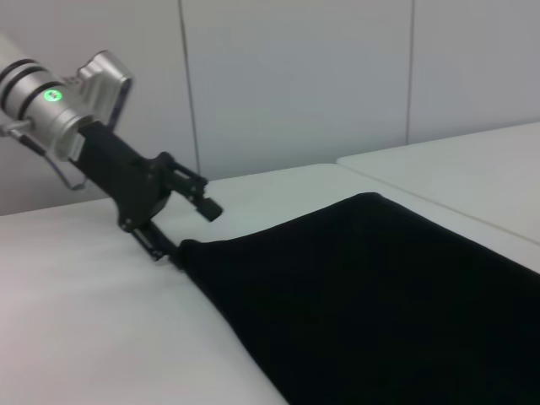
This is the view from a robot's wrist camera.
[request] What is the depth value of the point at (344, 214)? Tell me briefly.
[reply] The z-distance from the camera to the point at (344, 214) is 597 millimetres.
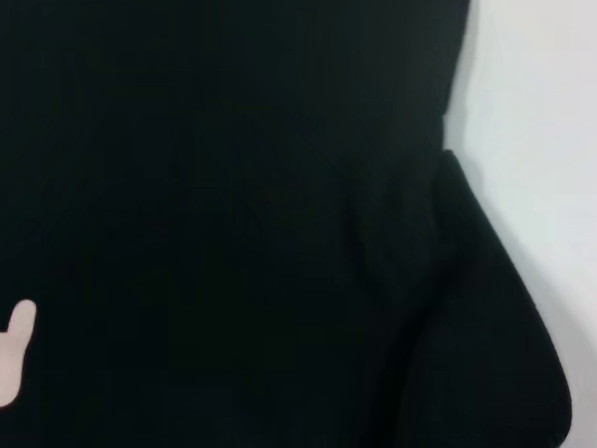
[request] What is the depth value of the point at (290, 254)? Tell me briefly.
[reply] The z-distance from the camera to the point at (290, 254) is 240 millimetres.
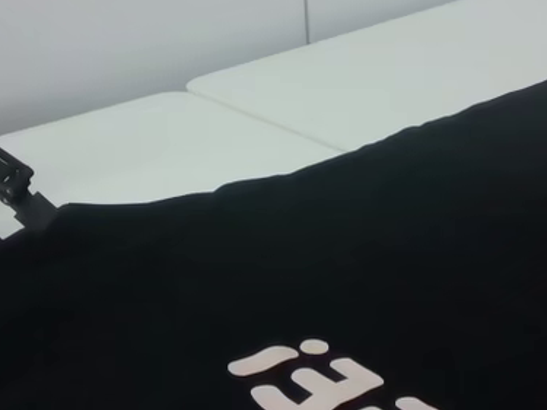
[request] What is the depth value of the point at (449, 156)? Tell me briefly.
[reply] The z-distance from the camera to the point at (449, 156) is 630 millimetres.
